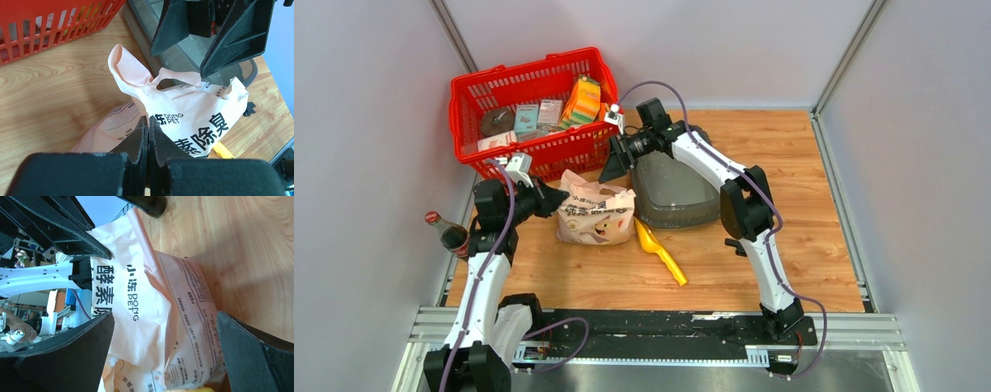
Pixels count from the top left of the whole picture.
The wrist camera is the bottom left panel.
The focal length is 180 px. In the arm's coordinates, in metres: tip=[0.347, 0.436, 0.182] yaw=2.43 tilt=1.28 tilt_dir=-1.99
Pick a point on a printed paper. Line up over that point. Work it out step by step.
Printed paper: pixel (157, 318)
Spot straight below the gripper: (240, 327)
Gap right in the image ≈ -0.023 m
Gap up in the image ≈ 0.000 m
Image right, in the arm's axes = (cos(yaw), sin(yaw)) = (cos(2.43), sin(2.43)) = (-0.757, 0.653)
Image up, in the arm's axes = (-sin(yaw), cos(yaw)) = (-0.653, -0.757)
Move = gap right · image right + gap up · image up = -0.023 · (-0.757, 0.653) + 0.000 · (-0.653, -0.757) = (0.017, -0.015) m
Target = tip + move = (0.347, 0.436) + (0.017, -0.015) = (0.364, 0.421) m
Length of the move = √(0.017² + (-0.015)²) = 0.023 m
Lined up already (within 0.02 m)? 0.023 ≥ 0.02, so no
